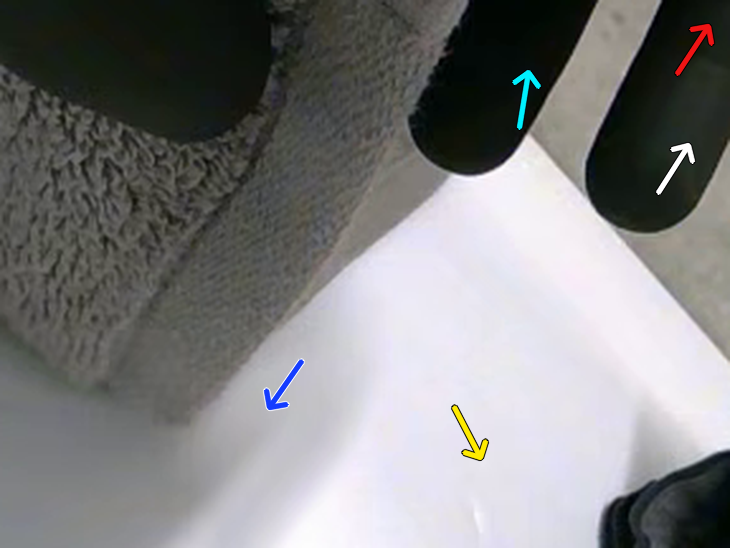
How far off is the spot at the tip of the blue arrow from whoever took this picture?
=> roughly 24.2cm
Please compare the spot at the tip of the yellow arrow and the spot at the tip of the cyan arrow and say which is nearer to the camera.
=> the spot at the tip of the cyan arrow
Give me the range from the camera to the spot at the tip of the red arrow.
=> roughly 11.9cm
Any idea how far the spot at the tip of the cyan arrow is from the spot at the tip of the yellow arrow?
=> roughly 18.9cm
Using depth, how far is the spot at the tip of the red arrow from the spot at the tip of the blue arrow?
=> roughly 15.1cm
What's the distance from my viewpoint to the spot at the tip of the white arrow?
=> roughly 12.0cm
